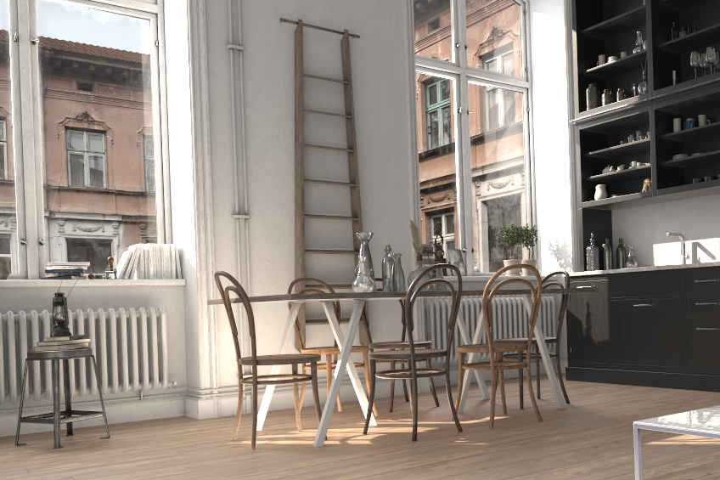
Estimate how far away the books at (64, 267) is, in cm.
482.8
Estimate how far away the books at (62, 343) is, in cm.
432.8
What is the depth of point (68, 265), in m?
4.85
